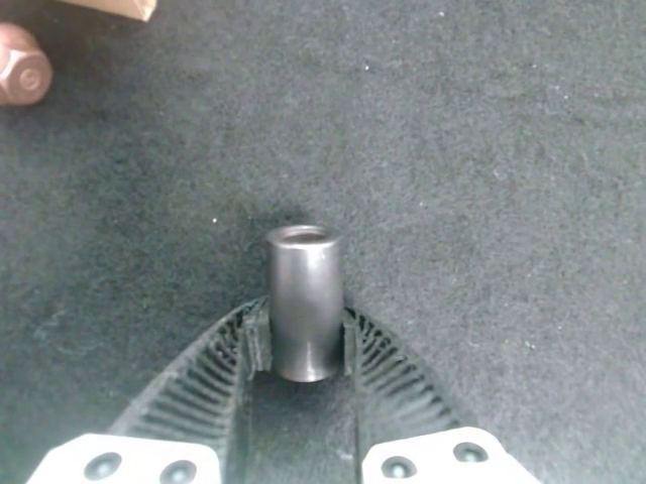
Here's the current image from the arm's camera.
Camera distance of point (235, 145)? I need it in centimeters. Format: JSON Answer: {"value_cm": 13.7}
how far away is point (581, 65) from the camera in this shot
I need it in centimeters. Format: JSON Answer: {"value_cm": 14.7}
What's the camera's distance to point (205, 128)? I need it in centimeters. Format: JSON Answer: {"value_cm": 13.7}
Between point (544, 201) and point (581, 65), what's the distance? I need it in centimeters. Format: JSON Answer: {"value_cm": 4.7}
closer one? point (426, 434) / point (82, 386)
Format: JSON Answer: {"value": "point (426, 434)"}
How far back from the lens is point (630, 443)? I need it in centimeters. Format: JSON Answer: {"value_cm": 13.3}
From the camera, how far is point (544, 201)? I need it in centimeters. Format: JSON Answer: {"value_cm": 14.1}
